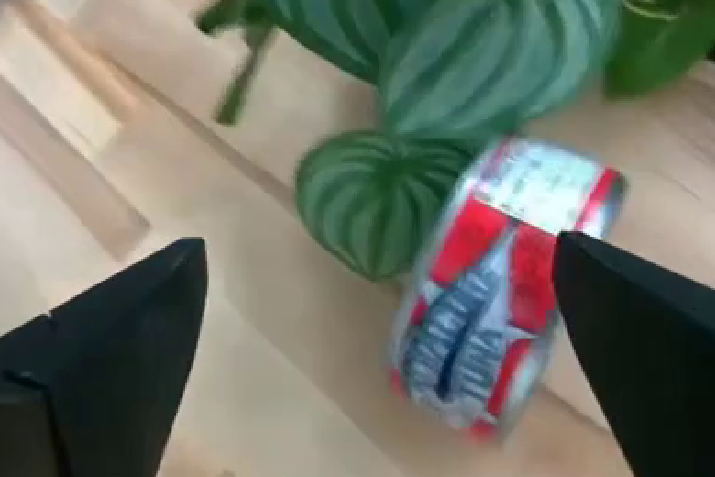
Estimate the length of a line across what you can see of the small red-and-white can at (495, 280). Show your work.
Physical span ≈ 7.1 cm
Endpoints: (436, 410), (557, 147)
Span in pixels = √((557 - 436)² + (410 - 147)²) = 289 px
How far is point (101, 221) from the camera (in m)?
0.280
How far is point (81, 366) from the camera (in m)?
0.063
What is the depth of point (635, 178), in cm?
21.3
